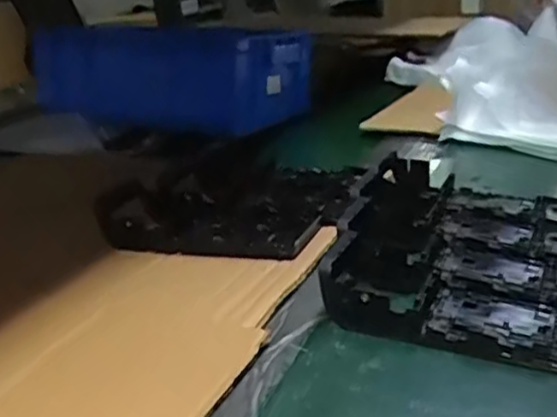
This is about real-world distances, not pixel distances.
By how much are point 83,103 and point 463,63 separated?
58.9 centimetres

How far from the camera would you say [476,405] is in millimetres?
424

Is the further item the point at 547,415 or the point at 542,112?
the point at 542,112

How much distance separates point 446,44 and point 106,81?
73.2 cm

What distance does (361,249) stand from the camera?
0.563m

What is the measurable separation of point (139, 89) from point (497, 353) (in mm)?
726

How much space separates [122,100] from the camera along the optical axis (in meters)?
1.057

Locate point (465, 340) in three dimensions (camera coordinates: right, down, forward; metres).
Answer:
(0.131, 0.092, 0.476)

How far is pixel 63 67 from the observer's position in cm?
105.6

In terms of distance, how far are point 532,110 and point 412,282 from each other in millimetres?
573

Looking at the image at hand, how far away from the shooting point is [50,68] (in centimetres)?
105.2

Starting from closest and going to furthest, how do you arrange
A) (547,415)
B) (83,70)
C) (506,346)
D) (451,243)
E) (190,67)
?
(547,415), (506,346), (451,243), (190,67), (83,70)

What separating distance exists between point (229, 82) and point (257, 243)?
35.9cm

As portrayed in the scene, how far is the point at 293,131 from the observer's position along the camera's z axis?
108.7 centimetres

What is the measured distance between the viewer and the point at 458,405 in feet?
1.392

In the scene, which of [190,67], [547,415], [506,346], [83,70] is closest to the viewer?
[547,415]

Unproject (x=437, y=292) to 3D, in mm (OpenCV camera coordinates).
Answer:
(125, 66, 535)

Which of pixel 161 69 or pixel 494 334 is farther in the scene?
pixel 161 69

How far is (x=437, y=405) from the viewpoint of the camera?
42.3 centimetres

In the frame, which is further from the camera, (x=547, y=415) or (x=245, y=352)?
(x=245, y=352)

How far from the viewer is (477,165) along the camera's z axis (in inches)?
38.29

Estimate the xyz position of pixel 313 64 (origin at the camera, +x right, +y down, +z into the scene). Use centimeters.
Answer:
(6.0, -24.6, 115.9)

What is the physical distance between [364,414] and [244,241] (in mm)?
254
